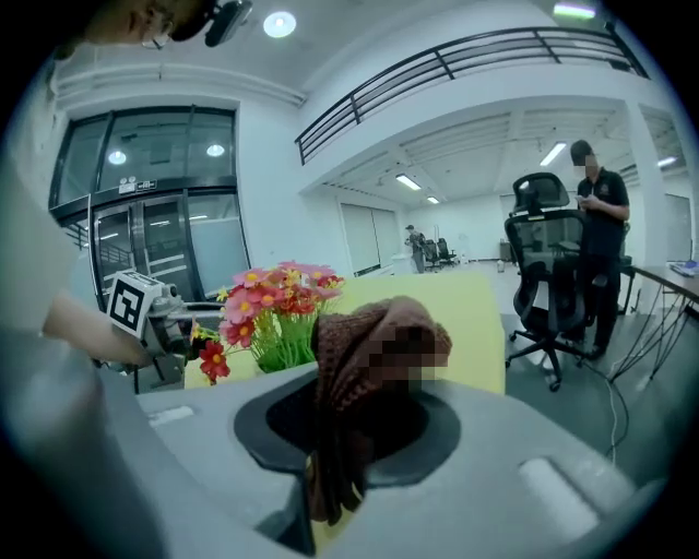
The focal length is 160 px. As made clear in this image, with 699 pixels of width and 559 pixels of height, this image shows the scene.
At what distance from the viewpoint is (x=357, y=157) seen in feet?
7.348

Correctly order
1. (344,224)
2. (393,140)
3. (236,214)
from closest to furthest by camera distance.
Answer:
(393,140) < (236,214) < (344,224)

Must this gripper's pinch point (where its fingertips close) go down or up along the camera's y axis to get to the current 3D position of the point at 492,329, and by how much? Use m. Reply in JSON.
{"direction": "down", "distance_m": 0.050}

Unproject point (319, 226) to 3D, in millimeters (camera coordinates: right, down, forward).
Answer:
(-717, -1221, 3545)

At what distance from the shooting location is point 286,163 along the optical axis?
2.824 metres

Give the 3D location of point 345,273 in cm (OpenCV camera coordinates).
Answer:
(-14.9, -19.2, 413.6)

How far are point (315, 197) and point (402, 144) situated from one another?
6.819 feet

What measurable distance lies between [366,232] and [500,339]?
5.062 meters

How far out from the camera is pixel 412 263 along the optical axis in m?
5.022

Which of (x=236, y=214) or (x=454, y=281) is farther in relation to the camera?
(x=236, y=214)

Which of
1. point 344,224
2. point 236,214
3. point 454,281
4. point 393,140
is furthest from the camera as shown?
point 344,224

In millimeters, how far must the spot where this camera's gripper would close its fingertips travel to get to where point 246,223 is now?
3111

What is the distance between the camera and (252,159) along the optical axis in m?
2.346

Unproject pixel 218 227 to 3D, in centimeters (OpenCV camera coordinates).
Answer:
(-230.6, -93.3, 234.3)

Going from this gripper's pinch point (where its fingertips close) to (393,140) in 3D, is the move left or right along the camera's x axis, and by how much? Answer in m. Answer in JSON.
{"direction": "right", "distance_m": 0.591}

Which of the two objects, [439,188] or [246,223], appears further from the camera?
[439,188]

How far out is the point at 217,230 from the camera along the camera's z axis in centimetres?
233.8

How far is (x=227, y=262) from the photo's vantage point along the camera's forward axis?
98.13 inches

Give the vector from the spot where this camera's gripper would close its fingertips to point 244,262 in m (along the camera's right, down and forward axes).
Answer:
(-1.956, -0.393, 2.590)

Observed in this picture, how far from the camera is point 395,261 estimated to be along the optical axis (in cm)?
493.0

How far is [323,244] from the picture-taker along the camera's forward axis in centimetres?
364.4

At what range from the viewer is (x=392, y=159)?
9.002 ft

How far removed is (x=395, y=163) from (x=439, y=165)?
109.0 cm

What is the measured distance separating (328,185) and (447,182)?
341.7 cm

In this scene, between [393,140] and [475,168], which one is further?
[475,168]

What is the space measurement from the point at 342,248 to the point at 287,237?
4.761ft

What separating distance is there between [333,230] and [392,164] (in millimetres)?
1973
